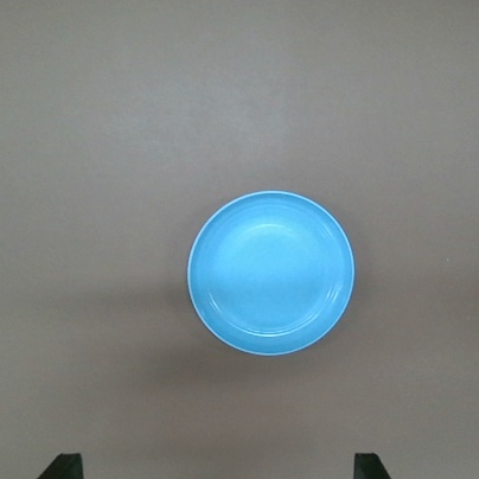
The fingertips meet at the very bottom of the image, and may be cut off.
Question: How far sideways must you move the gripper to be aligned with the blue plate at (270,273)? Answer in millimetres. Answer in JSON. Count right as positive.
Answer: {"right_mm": 36}

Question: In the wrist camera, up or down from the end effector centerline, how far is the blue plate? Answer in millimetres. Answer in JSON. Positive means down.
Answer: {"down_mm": -47}

